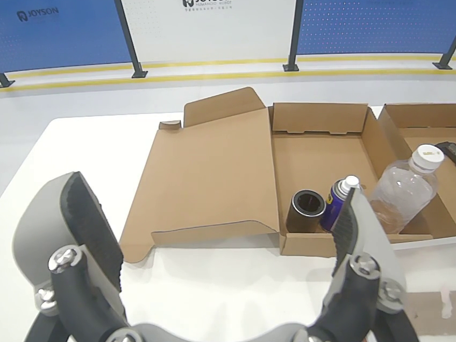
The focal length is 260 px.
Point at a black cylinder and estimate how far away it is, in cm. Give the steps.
Location: (307, 205)
Opposite edges: (289, 208), (320, 217)
Size in pixels = √((320 - 289)² + (217 - 208)²) = 32 px
Actual size ≈ 4.6 cm
Distance = focal length × actual size / size in pixels = 260 × 4.6 / 32 = 37.4 cm
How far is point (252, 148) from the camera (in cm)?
49.6
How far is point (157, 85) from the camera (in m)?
2.370
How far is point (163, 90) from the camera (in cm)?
230.2
